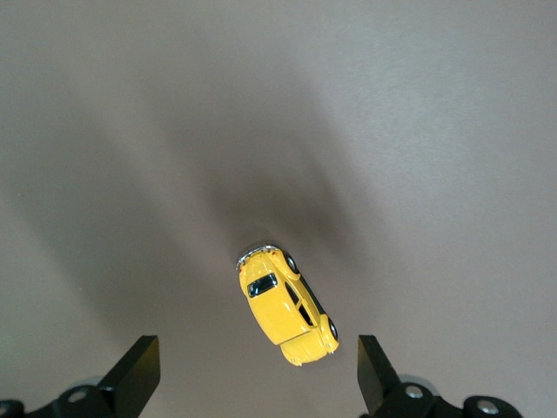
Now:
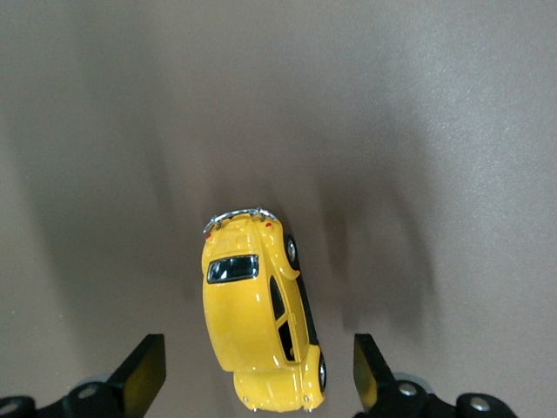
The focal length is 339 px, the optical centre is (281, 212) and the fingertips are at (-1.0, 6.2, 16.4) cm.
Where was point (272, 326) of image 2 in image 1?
[294, 309]
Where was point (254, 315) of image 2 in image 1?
[282, 307]
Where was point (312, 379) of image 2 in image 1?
[327, 333]
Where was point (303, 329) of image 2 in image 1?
[313, 306]
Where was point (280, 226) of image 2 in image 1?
[280, 251]
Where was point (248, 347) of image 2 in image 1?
[285, 327]
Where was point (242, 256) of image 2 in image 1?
[264, 276]
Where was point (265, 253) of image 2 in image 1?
[277, 270]
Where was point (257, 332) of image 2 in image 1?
[287, 316]
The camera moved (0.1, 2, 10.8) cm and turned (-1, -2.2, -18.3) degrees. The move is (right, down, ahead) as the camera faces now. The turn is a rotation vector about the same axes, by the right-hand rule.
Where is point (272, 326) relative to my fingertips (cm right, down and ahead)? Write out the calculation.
In image 1: (294, 309)
Lens distortion: small
Corrected for the turn = (294, 309) rotated by (1, 2.2, 18.3) degrees = (277, 304)
Disparity in y = 304 - 326 = -22 px
Pixels from centre = 304 - 212 = 92 px
Depth = (focal length * move down - pixels from centre * move ahead) / disparity = (339 * 2 - 92 * 10.8) / (-22) = (678 - 993.6) / (-22) = -315.6 / (-22) = 14.3 cm
Right of the camera = (x - centre x) * depth / focal length = (272 - 281) * 14.3 / 339 = -0.4 cm
Down from the camera = (y - centre y) * depth / focal length = (326 - 212) * 14.3 / 339 = 4.8 cm
Offset = (right, down, depth) - fingertips = (-0.4, 4.8, 14.3) - (-1.0, 6.2, 16.4) = (0.6, -1.4, -2.1) cm
Would the fingertips close on that exact spot? maybe
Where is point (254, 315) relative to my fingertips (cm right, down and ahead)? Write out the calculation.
In image 1: (282, 307)
Lens distortion: small
Corrected for the turn = (282, 307) rotated by (1, 2.2, 18.3) degrees = (266, 298)
Disparity in y = 298 - 315 = -17 px
Pixels from centre = 298 - 212 = 86 px
Depth = (focal length * move down - pixels from centre * move ahead) / disparity = (339 * 2 - 86 * 10.8) / (-17) = (678 - 928.8) / (-17) = -250.8 / (-17) = 14.8 cm
Right of the camera = (x - centre x) * depth / focal length = (254 - 281) * 14.8 / 339 = -1.2 cm
Down from the camera = (y - centre y) * depth / focal length = (315 - 212) * 14.8 / 339 = 4.5 cm
Offset = (right, down, depth) - fingertips = (-1.2, 4.5, 14.8) - (-1.0, 6.2, 16.4) = (-0.2, -1.7, -1.6) cm
Would the fingertips close on that exact spot? no
